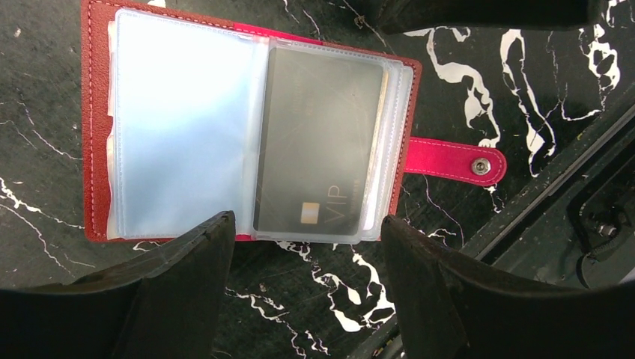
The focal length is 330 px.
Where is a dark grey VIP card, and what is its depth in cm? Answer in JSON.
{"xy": [325, 89], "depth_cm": 14.9}
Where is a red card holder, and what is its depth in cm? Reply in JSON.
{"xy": [433, 157], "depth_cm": 19.1}
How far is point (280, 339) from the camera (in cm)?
19.6
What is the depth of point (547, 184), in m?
0.24
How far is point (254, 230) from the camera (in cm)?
15.8
